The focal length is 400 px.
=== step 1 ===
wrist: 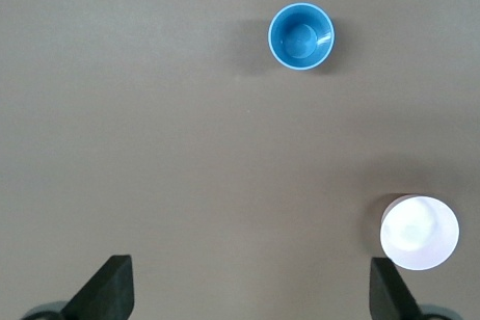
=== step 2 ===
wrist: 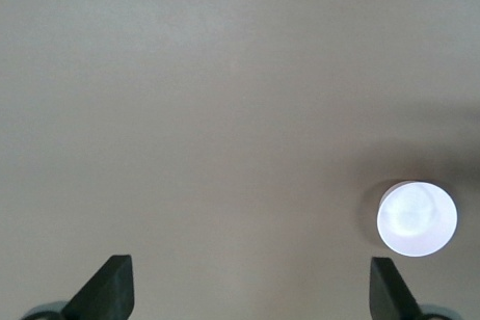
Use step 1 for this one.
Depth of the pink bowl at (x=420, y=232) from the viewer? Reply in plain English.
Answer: About 62.9 centimeters.
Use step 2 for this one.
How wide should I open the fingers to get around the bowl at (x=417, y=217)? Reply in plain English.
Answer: It's about 12.0 centimeters across.
